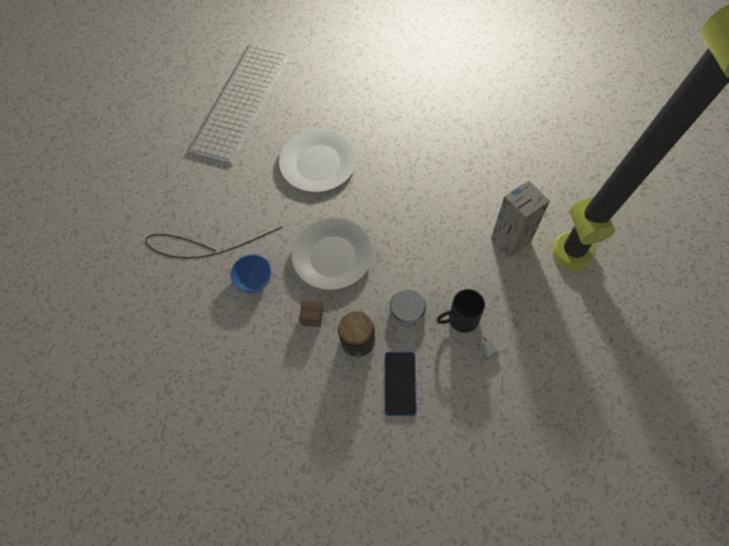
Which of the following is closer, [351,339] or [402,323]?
[351,339]

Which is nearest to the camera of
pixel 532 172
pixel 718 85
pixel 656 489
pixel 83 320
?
pixel 718 85

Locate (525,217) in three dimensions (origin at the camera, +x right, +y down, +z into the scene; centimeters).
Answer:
(34.8, -11.9, 124.3)

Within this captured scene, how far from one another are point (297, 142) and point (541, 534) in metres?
1.114

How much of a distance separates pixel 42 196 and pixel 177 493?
0.889m

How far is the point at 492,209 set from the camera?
4.838ft

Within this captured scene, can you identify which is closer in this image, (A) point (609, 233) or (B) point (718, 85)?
(B) point (718, 85)

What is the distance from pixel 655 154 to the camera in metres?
1.020

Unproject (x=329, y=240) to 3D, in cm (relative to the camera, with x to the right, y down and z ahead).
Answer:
(-8.7, -8.2, 145.0)

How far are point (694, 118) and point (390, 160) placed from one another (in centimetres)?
77.4

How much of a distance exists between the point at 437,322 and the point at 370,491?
0.390 meters

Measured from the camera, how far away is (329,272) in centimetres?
141.2

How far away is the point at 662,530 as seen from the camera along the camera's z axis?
1.139 meters

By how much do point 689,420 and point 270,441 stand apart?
35.34 inches

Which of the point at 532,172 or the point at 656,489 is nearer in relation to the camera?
the point at 656,489

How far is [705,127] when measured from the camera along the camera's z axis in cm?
155.9

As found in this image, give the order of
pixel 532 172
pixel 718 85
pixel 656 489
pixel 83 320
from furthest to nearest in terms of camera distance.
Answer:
pixel 532 172 > pixel 83 320 > pixel 656 489 > pixel 718 85

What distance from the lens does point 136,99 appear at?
1.688 meters

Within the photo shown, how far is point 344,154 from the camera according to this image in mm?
1559

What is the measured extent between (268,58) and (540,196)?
0.936m

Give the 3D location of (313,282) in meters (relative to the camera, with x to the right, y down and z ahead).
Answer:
(-0.122, 0.023, 1.383)

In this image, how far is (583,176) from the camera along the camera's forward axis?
150.7 centimetres

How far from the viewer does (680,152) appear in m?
1.527
